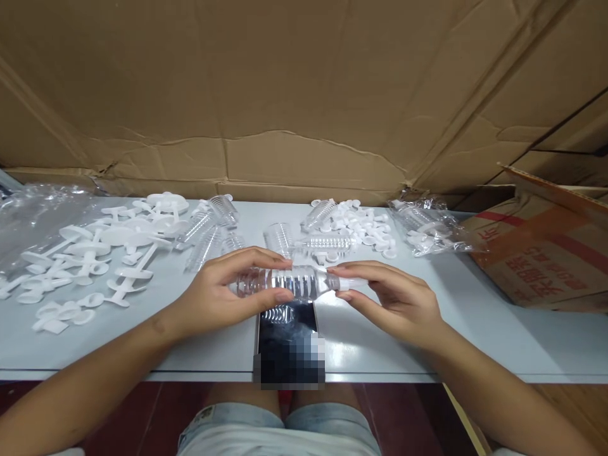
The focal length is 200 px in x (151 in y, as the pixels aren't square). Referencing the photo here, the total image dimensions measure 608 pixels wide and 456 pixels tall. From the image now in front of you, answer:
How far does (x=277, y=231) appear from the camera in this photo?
1.165ft

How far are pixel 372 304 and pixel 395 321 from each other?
24 millimetres

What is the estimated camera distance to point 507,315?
13.18 inches

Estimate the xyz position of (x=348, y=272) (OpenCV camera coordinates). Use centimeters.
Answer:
(3.7, 5.1, 18.0)

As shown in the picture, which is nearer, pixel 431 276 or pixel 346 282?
pixel 346 282

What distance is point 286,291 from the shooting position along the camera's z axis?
0.158m

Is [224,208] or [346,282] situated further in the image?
[224,208]

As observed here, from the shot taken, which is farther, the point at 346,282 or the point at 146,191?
the point at 146,191

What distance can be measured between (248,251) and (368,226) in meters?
0.311

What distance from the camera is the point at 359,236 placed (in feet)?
1.294

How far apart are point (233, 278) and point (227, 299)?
2.2 centimetres

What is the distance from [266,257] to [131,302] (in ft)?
0.835

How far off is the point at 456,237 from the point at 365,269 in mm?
355

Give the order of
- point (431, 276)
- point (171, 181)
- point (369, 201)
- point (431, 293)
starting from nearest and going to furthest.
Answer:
point (431, 293) < point (431, 276) < point (171, 181) < point (369, 201)

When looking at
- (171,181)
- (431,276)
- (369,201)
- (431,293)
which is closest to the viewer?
(431,293)

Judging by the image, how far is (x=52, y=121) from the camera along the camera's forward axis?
0.991 ft

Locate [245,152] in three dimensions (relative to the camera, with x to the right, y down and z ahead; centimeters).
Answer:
(-11.7, -19.8, 38.0)

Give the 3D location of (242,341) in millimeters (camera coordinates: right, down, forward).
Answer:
(-79, 190, 247)

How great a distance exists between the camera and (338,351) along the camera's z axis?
10.40 inches

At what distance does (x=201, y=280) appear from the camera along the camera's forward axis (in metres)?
0.161

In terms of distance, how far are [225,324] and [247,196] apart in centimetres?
36.4

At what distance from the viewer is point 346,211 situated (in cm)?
45.2

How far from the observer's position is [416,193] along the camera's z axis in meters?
0.486
